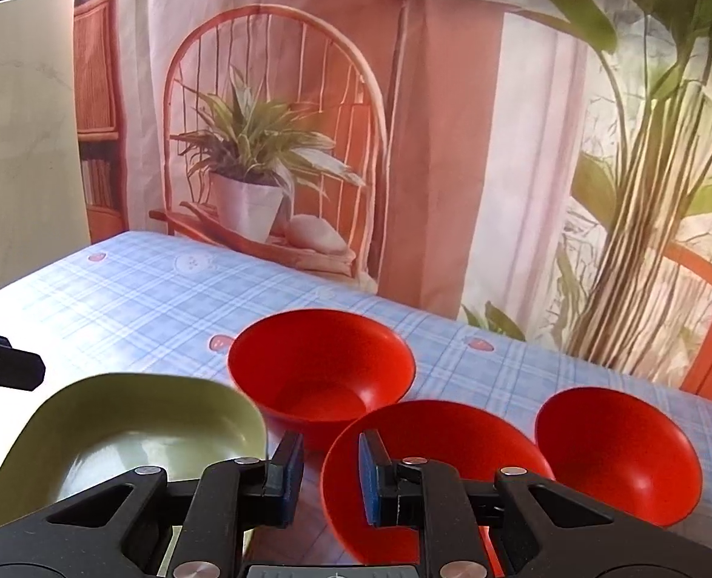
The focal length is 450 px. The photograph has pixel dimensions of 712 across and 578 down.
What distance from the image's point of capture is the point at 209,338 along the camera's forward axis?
37.9cm

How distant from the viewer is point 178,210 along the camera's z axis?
29.24 inches

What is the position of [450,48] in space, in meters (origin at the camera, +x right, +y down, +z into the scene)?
(0.101, -0.256, 0.425)

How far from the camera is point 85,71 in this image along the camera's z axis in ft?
2.41

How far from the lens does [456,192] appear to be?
492 millimetres

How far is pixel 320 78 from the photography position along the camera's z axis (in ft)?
1.68

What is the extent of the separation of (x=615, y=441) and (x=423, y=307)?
1.093 ft

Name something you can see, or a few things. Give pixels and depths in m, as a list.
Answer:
- green plates [134, 432]: 0.256 m

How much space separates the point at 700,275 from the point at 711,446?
0.17 m

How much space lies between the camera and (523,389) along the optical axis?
0.35 metres

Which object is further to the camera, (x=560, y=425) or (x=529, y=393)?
(x=529, y=393)

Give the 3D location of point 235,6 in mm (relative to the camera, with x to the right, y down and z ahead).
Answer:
(-159, -396, 524)

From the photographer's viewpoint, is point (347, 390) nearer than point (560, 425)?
No

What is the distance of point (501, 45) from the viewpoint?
1.303ft

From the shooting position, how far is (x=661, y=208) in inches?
14.64

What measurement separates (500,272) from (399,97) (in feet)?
0.74

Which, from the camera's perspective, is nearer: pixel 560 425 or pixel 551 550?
pixel 551 550

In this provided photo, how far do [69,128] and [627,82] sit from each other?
104.7 cm
